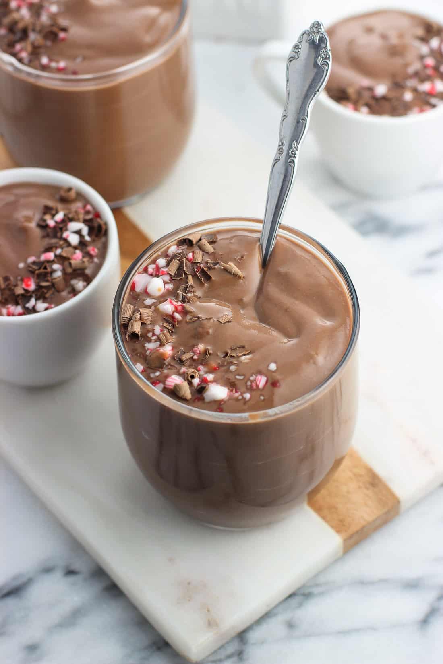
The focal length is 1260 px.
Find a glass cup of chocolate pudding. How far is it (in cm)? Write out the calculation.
Location: (238, 369)
Endpoints: (230, 220), (243, 526)
Size in the image = √((243 - 230)² + (526 - 220)²) = 306 px
True size ≈ 10.2 cm
Depth = focal length · true size / size in the image = 1260 · 10.2 / 306 = 42.0 cm
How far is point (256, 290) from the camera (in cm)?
42.8
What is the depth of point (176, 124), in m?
0.550
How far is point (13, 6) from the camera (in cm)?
53.9
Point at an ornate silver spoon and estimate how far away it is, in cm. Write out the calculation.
Location: (293, 124)
Endpoints: (263, 265), (317, 20)
Size in the image = √((317 - 263)² + (265 - 20)²) = 251 px
True size ≈ 8.4 cm
Depth = focal length · true size / size in the image = 1260 · 8.4 / 251 = 42.2 cm
